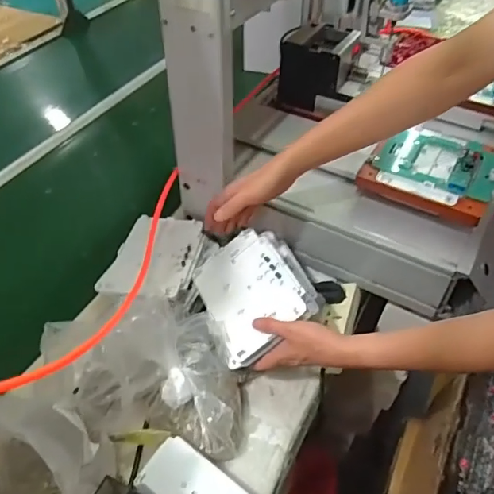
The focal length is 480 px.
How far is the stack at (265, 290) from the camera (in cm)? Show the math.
Edges: (213, 326), (297, 260)
True size ≈ 16.7 cm
Size in the image = √((297 − 213)² + (326 − 260)²) = 107 px
Distance = focal length × true size / size in the image = 480 × 16.7 / 107 = 74.9 cm
